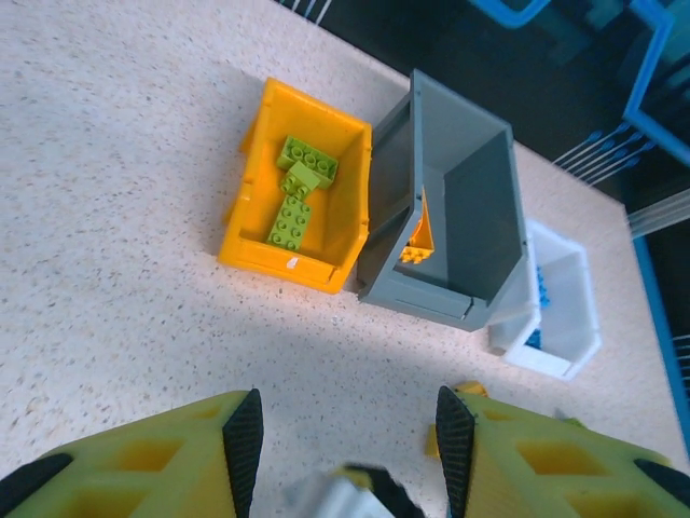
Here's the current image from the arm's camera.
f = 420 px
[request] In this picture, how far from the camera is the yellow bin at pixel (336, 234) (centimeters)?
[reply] About 42.6 centimeters.
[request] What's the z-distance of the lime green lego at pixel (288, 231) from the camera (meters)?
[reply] About 0.414 meters.
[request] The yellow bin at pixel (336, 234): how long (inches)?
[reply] About 7.1 inches.
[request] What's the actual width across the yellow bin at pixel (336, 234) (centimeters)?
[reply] About 11.8 centimeters.
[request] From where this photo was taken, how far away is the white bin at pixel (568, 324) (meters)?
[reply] About 0.550 meters.
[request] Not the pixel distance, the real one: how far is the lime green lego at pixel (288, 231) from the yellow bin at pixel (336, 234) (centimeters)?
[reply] About 4.9 centimeters.
